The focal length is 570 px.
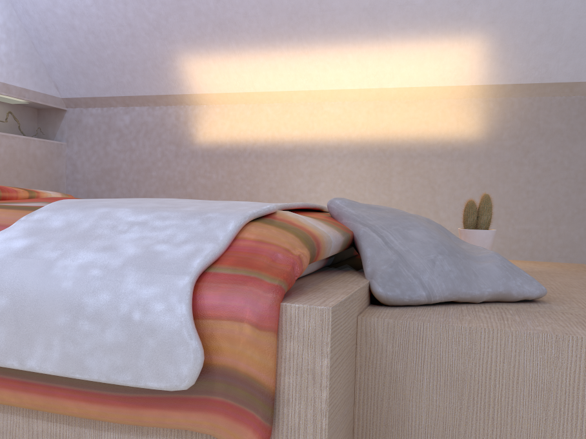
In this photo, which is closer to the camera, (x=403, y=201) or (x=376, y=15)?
(x=376, y=15)

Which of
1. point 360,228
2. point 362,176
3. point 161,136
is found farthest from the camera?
point 161,136

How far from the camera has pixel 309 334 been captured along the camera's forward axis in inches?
35.5

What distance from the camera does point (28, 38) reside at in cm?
430

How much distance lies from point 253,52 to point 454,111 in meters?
1.41

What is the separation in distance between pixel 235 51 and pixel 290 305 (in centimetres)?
334

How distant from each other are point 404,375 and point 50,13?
402 centimetres

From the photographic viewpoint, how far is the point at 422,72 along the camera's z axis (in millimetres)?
3727

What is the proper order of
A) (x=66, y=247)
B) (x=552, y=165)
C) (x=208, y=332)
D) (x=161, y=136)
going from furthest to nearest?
(x=161, y=136)
(x=552, y=165)
(x=66, y=247)
(x=208, y=332)

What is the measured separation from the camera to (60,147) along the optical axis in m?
4.68

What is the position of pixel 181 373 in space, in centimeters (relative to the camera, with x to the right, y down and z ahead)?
(-17, 24, 89)

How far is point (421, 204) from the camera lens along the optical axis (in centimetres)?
388

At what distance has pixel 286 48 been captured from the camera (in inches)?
151

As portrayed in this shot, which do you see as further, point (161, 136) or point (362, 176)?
point (161, 136)

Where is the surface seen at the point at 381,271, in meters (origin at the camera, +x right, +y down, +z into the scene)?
(0.19, 0.11, 1.23)

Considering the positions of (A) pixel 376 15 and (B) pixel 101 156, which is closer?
(A) pixel 376 15

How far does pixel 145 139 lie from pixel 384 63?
196 centimetres

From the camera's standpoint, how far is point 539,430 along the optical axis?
1.00 meters

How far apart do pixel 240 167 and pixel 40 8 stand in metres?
1.81

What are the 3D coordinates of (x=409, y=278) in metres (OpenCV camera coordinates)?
(0.25, 0.13, 1.23)

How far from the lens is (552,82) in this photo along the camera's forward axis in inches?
140

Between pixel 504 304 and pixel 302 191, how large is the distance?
2.91 meters

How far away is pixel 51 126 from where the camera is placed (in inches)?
188
